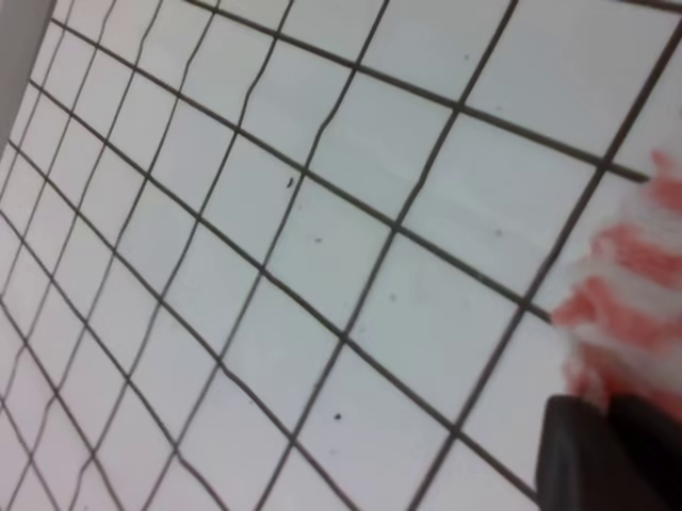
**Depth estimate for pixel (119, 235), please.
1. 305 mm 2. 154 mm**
1. 305 mm

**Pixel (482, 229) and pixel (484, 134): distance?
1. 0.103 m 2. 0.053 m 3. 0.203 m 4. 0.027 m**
4. 0.027 m

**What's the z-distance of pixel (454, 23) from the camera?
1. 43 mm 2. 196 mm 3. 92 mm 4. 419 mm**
2. 196 mm

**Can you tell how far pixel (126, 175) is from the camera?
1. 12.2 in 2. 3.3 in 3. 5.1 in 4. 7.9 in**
1. 12.2 in

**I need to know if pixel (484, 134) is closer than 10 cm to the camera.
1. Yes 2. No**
2. No

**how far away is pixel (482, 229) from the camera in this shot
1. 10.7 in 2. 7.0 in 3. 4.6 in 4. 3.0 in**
2. 7.0 in

